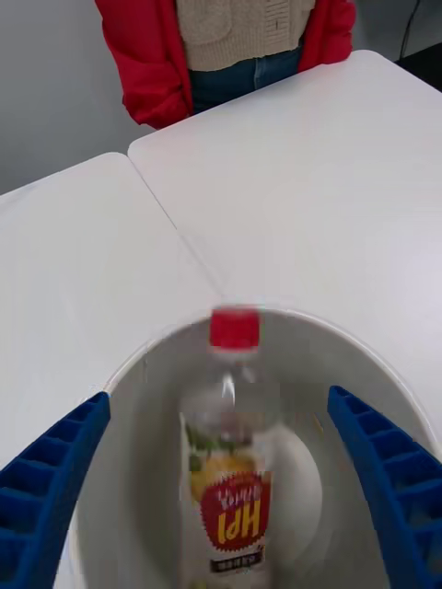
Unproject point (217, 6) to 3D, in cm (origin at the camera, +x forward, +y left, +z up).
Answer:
(59.3, -0.1, 48.3)

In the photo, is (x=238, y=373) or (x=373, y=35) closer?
(x=238, y=373)

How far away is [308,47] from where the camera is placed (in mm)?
733

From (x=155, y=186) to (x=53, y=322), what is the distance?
0.288 meters

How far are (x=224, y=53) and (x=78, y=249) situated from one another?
0.452 meters

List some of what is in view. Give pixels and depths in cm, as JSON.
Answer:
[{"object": "plastic bottle", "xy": [226, 460], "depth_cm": 27.8}]

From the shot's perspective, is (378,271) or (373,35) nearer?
(378,271)

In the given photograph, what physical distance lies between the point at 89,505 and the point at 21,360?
0.326m

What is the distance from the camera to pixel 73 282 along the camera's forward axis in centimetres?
54.0

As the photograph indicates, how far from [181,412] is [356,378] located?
14.7 cm

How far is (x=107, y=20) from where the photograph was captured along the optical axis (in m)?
0.609

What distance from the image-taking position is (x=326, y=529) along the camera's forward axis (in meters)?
0.338

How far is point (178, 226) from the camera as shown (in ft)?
1.902

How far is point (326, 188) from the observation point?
1.954 feet

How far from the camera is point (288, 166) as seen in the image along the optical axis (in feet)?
2.063

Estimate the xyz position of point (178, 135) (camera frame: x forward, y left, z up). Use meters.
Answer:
(0.697, 0.075, 0.313)

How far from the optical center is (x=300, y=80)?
0.758 m

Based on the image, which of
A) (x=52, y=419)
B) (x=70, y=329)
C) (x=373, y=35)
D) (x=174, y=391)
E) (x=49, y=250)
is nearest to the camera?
(x=174, y=391)
